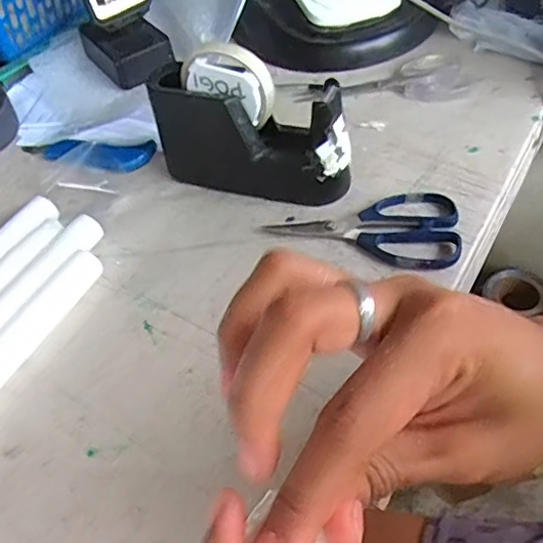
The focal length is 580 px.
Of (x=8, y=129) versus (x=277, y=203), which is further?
(x=8, y=129)

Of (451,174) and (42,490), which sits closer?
(42,490)

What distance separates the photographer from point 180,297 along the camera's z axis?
48.9 cm

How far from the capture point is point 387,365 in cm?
16.3

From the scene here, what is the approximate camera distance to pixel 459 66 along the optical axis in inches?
25.91

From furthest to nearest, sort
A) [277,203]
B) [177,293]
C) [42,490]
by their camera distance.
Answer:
[277,203] > [177,293] > [42,490]

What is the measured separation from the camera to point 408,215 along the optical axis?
50.9 cm

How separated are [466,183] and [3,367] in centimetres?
42.9

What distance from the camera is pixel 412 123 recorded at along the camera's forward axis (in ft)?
2.001

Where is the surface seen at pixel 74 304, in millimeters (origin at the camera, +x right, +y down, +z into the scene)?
(-166, 28, 489)

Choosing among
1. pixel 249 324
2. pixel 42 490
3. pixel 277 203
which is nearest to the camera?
pixel 249 324

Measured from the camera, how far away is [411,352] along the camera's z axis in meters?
0.165

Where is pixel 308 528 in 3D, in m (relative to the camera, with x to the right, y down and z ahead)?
(0.010, 0.068, 0.153)

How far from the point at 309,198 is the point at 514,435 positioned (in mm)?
379

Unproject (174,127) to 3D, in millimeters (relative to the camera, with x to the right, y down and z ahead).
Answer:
(-90, -134, 542)

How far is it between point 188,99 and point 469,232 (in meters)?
0.272

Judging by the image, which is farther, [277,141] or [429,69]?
[429,69]

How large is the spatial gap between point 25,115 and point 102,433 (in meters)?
0.466

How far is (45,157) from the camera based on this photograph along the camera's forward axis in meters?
0.642

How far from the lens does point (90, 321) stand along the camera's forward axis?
18.91 inches

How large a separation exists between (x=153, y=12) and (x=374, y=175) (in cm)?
45.6

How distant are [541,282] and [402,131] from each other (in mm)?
664

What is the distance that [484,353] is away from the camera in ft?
0.558
